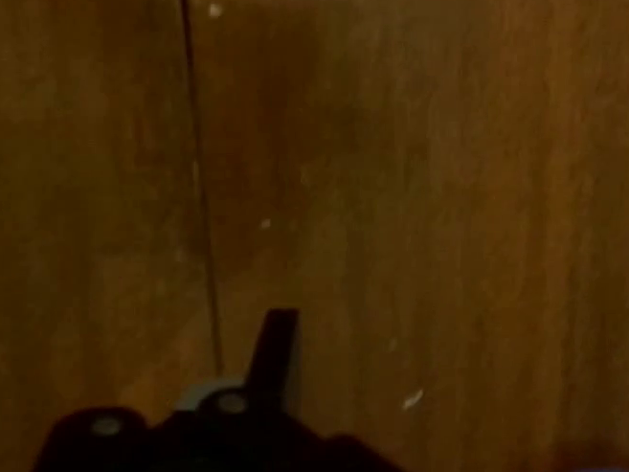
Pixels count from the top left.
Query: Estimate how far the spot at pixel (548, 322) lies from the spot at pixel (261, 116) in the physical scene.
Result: About 165 millimeters.
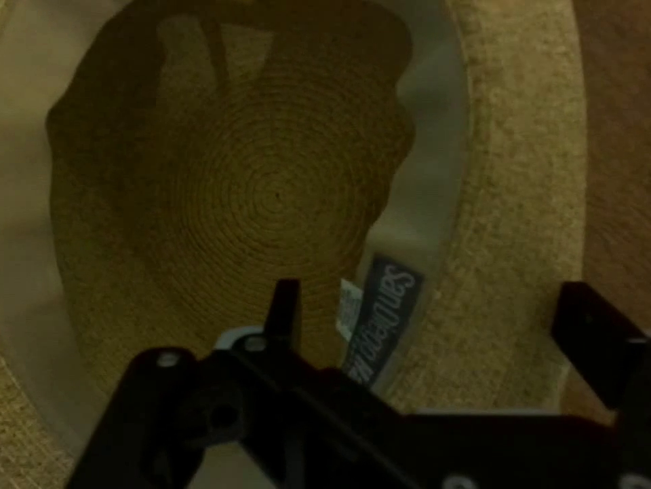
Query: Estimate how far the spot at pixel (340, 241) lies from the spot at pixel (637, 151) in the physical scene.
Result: About 137 millimeters.
